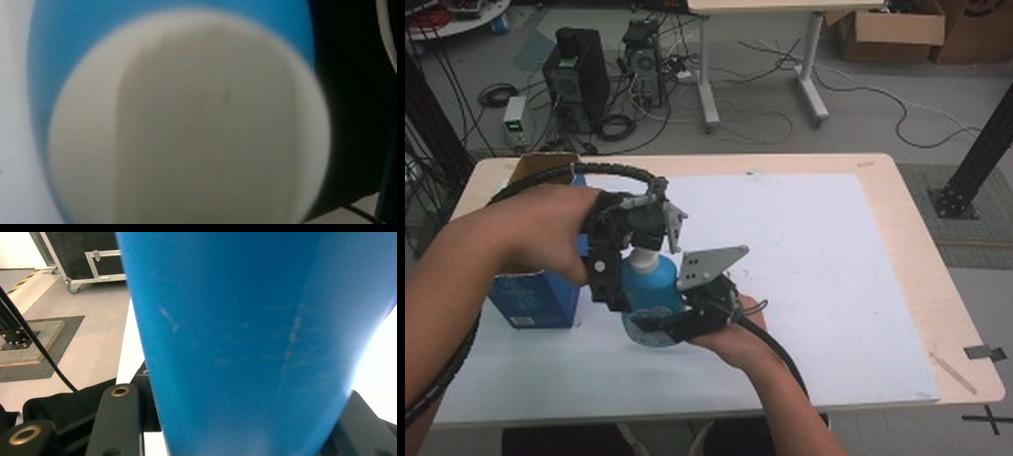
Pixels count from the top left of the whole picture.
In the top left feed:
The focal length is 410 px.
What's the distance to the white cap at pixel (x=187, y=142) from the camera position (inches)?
2.1 in
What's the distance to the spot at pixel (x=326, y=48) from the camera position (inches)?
16.9 in
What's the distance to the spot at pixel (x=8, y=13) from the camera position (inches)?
10.4 in
